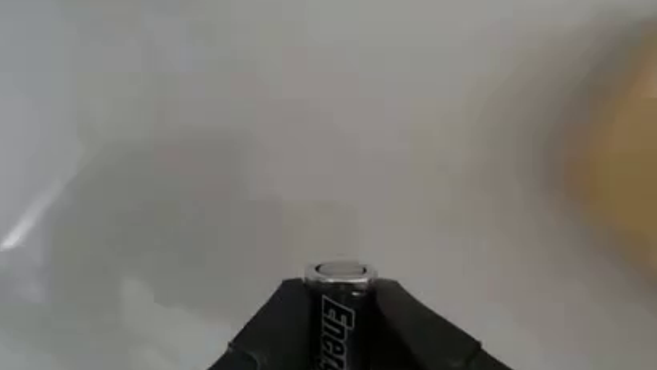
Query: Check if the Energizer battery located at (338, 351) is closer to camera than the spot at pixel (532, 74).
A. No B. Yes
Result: B
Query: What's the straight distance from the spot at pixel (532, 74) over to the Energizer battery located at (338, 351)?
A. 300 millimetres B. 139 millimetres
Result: B
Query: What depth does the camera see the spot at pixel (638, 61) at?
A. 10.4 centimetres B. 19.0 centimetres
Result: B
